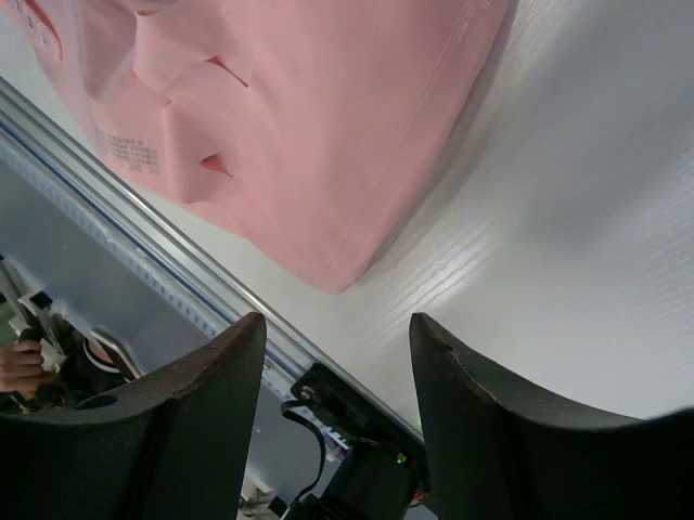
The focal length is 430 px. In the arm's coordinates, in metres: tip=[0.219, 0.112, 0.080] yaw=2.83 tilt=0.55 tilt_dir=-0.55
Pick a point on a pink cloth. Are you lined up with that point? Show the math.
Pink cloth: at (293, 119)
Going straight down, the gripper lands at: (417, 218)
Gap right in the picture ~ -0.045 m
Gap up in the picture ~ 0.046 m
Picture right, in the arm's axes = (cos(yaw), sin(yaw)) = (cos(2.83), sin(2.83)) = (-0.952, 0.307)
Picture up, in the arm's axes = (-sin(yaw), cos(yaw)) = (-0.307, -0.952)
Move = gap right * picture right + gap up * picture up = -0.045 * (-0.952, 0.307) + 0.046 * (-0.307, -0.952) = (0.029, -0.058) m
New position = tip + move = (0.219, 0.112) + (0.029, -0.058) = (0.248, 0.054) m
Distance to move = sqrt(0.029**2 + (-0.058)**2) = 0.065 m
Lined up (within 0.02 m)? 0.065 >= 0.02, so no
